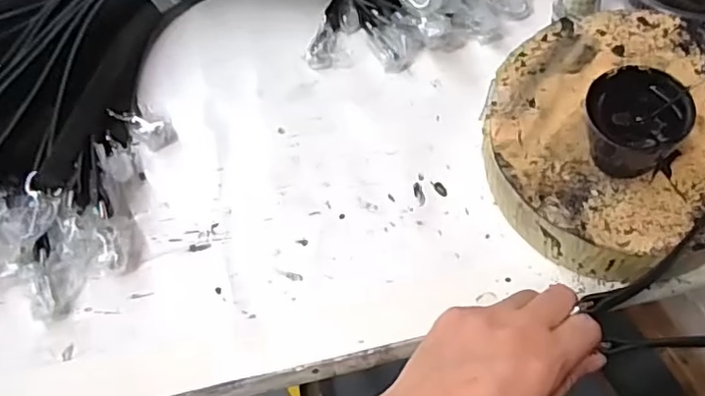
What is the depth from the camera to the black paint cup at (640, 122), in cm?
38.5
